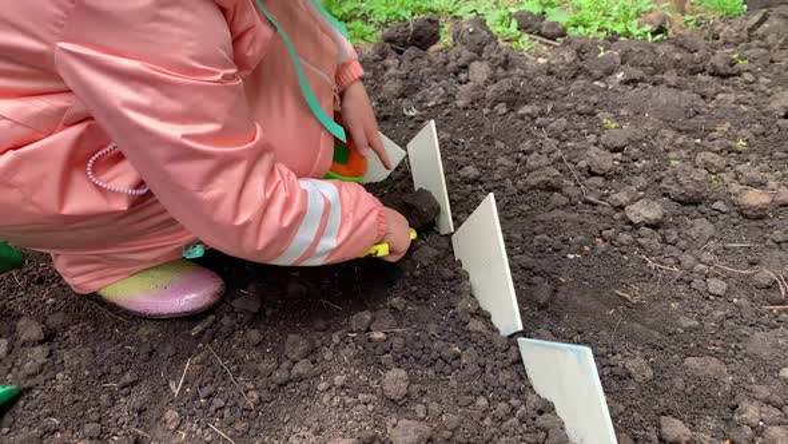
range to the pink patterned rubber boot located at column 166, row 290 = 44 in
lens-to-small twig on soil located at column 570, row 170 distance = 49 in
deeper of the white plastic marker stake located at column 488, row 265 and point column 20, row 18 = The white plastic marker stake located at column 488, row 265
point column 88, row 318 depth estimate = 44 in
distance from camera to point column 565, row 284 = 44 in
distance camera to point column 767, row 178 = 48 in
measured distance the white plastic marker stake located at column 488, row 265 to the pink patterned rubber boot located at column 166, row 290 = 13 in
